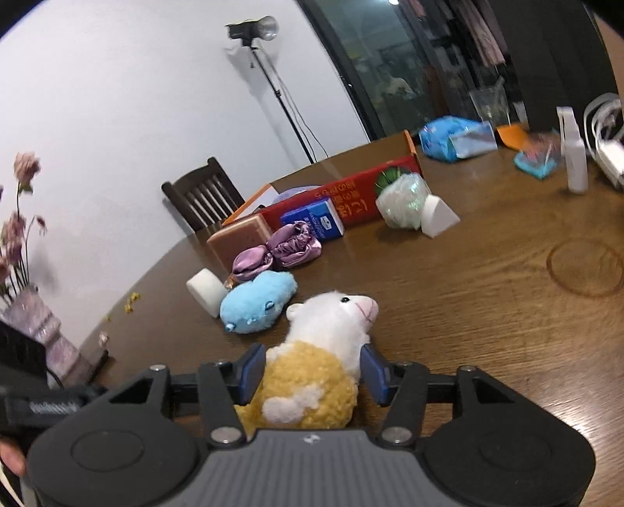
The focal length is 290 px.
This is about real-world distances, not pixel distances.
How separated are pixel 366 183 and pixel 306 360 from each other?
0.28m

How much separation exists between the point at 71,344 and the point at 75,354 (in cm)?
3.5

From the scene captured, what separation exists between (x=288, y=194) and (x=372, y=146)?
194 mm

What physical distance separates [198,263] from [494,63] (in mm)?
3181

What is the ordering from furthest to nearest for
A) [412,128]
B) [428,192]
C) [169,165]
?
1. [412,128]
2. [169,165]
3. [428,192]

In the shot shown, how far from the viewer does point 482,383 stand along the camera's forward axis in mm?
77

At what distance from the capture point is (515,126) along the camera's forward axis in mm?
392

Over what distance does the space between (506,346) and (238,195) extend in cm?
136.7

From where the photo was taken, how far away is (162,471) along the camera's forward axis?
39 mm

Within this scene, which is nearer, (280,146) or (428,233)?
(428,233)

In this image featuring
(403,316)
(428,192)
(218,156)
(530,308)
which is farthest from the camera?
(218,156)

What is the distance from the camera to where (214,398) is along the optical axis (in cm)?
7.1

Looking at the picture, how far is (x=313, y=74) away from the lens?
1.56 metres

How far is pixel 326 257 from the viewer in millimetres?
357

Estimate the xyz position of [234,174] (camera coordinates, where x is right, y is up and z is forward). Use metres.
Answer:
(-0.419, 0.578, 1.444)

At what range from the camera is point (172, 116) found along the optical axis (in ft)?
3.56

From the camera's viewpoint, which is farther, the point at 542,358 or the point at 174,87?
the point at 174,87

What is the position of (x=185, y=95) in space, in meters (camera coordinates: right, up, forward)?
(-0.656, 0.956, 1.155)

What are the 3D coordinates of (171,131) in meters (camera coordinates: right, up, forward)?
(-0.641, 0.685, 1.073)

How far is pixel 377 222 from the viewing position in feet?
1.22

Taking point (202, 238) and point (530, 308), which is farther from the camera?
point (202, 238)

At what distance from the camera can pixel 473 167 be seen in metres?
0.39

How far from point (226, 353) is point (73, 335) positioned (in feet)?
2.32
